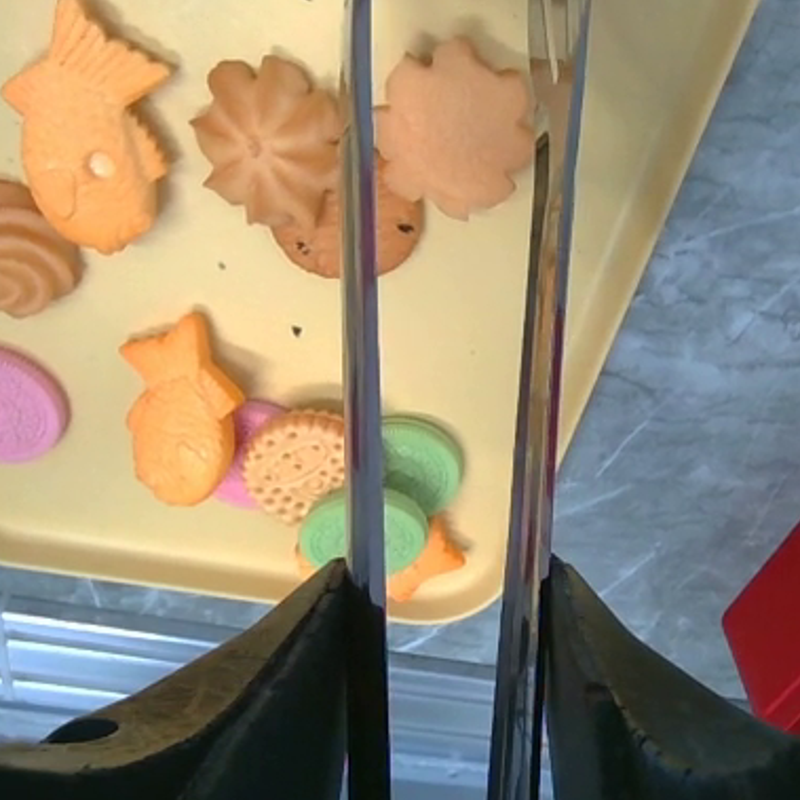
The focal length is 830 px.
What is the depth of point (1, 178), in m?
0.231
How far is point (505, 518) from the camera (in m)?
0.324
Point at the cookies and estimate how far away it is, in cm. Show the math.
Position in the image: (85, 123)
Edge pixels: (41, 212), (144, 50)
Span in the image = √((144 - 41)² + (212 - 50)²) = 192 px
True span ≈ 5.0 cm
Depth = focal length · true span / span in the image = 830 · 5.0 / 192 = 21.6 cm
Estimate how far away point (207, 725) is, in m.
0.077
